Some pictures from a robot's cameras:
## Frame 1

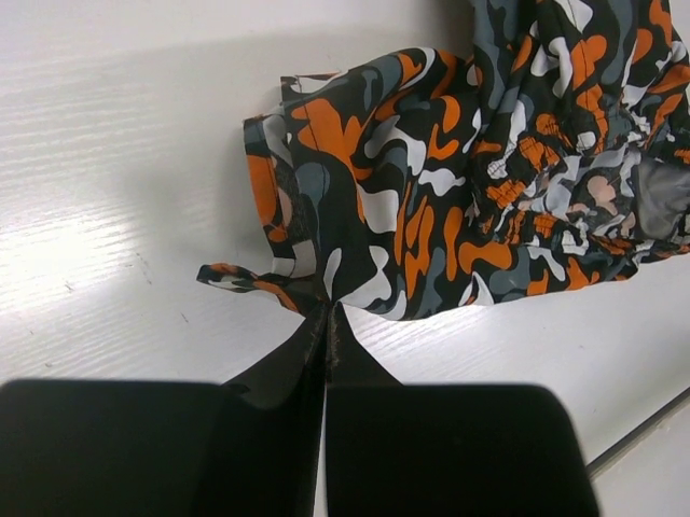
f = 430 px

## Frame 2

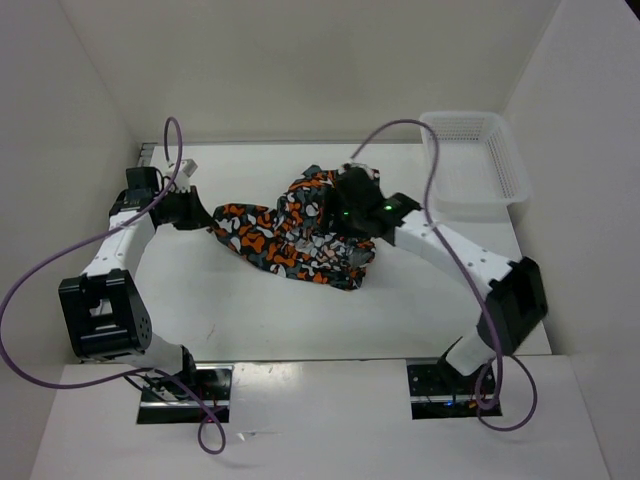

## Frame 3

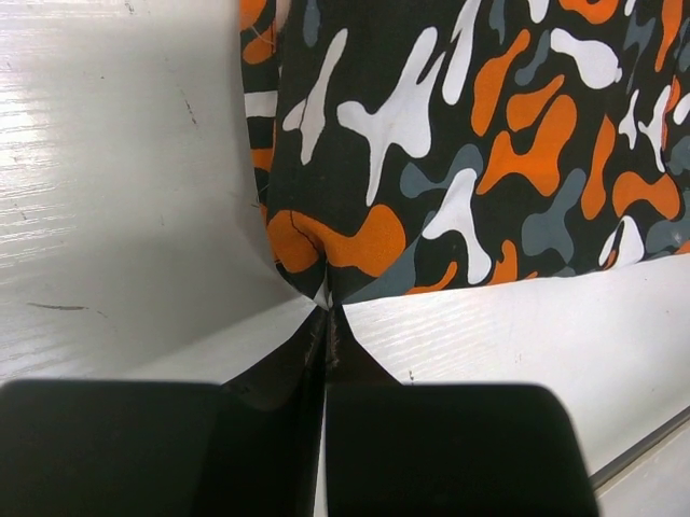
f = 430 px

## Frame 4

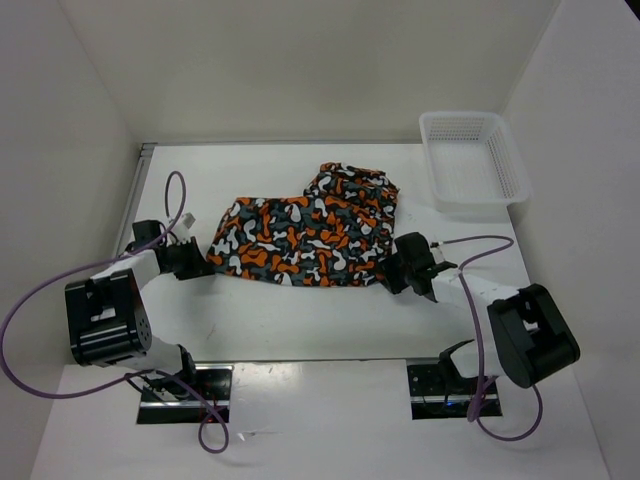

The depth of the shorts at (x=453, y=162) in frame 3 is 16.2 centimeters.
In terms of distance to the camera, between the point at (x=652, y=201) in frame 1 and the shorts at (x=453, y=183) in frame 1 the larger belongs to the point at (x=652, y=201) in frame 1.
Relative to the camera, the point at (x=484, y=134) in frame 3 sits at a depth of 16.8 centimeters.
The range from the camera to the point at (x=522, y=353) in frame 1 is 37.2 centimeters.
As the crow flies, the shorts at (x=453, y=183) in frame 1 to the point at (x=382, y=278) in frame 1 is 12.4 centimeters.
